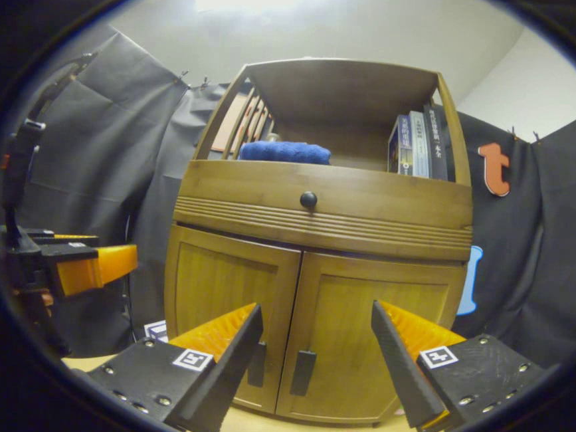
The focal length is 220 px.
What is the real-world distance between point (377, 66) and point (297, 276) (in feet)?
2.161

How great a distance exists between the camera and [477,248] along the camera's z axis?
0.560 metres

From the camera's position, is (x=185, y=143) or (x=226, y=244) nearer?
(x=226, y=244)

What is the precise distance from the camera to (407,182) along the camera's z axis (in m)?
0.288

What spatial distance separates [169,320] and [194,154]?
1.296 ft

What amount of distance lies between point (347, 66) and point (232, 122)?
53.6 cm

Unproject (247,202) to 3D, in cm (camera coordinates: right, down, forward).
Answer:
(-6.5, -2.5, 33.8)

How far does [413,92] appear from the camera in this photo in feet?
1.595

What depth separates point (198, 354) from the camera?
0.071 meters

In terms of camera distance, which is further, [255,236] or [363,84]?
[363,84]

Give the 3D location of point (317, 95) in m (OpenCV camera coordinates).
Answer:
(0.088, -0.482, 0.637)

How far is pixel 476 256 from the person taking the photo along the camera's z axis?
554 millimetres

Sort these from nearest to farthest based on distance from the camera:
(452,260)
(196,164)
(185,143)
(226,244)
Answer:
(452,260), (226,244), (196,164), (185,143)

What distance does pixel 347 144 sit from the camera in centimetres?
73.5

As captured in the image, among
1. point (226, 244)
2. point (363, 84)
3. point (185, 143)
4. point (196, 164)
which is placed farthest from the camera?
point (185, 143)

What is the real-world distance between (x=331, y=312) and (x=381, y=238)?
0.144 m

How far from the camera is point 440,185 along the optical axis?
0.274m

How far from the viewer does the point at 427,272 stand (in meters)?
0.250

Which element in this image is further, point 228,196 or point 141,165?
point 141,165

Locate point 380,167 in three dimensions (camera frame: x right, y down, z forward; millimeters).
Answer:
(318, -193, 677)

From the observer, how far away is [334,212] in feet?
0.986

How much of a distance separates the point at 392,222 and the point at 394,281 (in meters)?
0.097

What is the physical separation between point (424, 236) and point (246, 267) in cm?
27.4
